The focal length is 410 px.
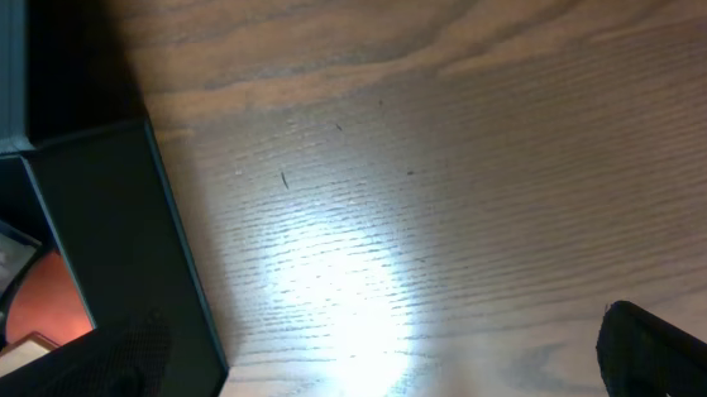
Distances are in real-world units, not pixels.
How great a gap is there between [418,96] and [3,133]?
0.179 meters

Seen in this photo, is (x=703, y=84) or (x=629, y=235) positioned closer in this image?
(x=703, y=84)

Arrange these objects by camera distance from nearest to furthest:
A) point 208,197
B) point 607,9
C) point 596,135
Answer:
point 607,9 < point 596,135 < point 208,197

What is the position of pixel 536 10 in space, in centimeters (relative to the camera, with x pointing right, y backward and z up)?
(9.1, -19.7, 9.3)

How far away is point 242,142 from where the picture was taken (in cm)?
23.2

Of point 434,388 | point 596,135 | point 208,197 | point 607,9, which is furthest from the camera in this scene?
point 434,388

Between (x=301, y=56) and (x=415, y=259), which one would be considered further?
(x=415, y=259)

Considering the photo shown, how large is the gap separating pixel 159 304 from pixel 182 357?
15.8 cm

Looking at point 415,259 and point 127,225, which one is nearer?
point 127,225

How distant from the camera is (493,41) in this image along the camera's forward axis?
20.4 cm

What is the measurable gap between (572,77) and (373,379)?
0.224 meters

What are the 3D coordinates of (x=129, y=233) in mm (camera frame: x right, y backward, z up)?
(-115, -213, -18)

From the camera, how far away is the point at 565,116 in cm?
21.4

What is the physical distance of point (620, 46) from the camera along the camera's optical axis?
7.86 inches

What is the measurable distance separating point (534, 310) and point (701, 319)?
0.102 metres

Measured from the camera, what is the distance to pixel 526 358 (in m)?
0.267

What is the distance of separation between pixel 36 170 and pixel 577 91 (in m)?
0.250

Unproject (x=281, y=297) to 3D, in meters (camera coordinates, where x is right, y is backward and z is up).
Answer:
(-0.046, -0.265, -0.063)

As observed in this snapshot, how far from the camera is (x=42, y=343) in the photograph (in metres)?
0.232

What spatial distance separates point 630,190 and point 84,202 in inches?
10.99

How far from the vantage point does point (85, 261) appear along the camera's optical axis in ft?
0.605

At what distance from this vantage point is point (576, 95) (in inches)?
8.24

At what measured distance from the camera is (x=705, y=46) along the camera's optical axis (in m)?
0.197
